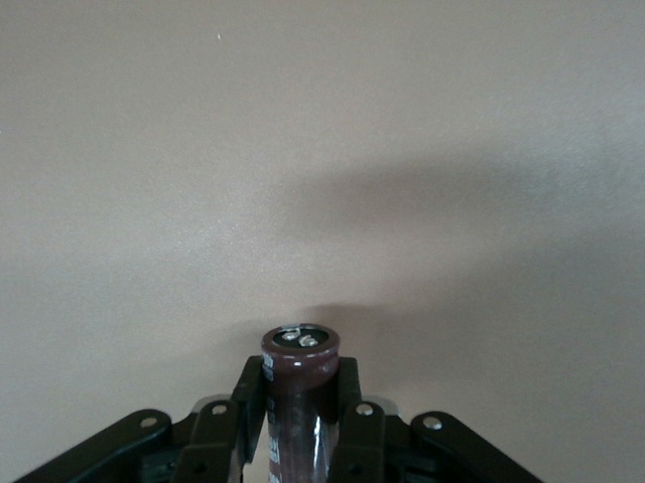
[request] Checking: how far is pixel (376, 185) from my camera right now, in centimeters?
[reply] approx. 18.4 centimeters
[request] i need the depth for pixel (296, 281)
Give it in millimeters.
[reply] approx. 191 millimeters
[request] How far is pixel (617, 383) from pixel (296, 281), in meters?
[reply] approx. 0.159 meters
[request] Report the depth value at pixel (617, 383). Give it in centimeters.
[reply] approx. 18.2 centimeters
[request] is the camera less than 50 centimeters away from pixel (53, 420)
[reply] yes
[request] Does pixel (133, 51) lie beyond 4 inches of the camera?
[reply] yes
